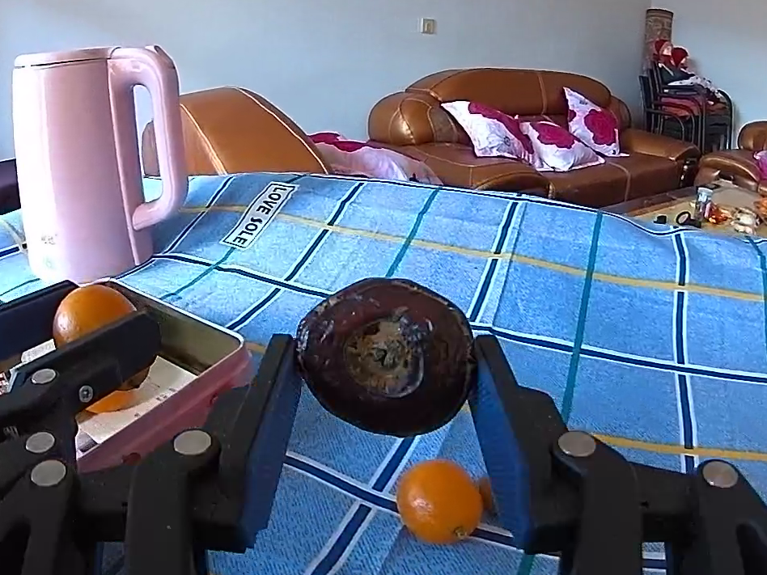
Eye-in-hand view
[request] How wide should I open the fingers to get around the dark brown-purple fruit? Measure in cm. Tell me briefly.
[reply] About 4.1 cm, judging by the image.
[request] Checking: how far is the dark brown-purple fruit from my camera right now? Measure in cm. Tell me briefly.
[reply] Roughly 10.5 cm.
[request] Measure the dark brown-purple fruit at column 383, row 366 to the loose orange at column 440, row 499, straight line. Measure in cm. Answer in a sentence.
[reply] It comes to 11.1 cm.
